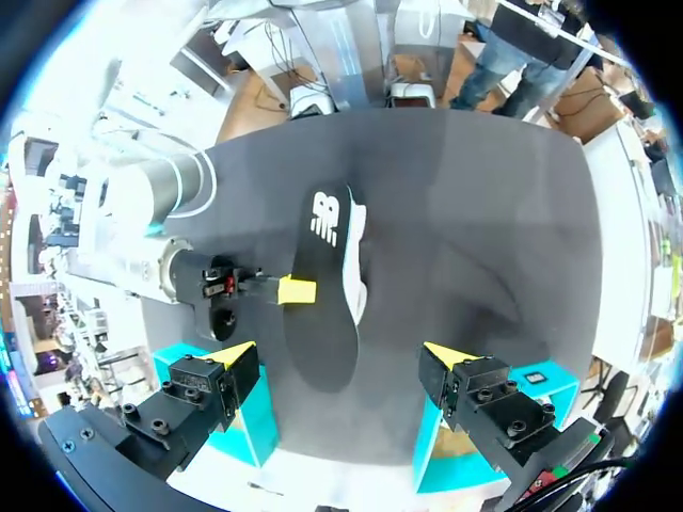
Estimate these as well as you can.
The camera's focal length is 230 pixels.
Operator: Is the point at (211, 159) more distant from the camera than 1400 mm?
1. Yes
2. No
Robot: 2
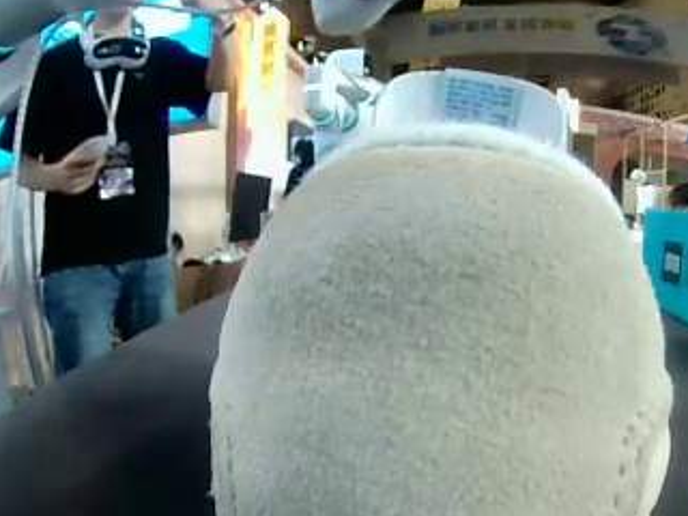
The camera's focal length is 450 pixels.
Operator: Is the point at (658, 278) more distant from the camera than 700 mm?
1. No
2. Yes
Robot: 1
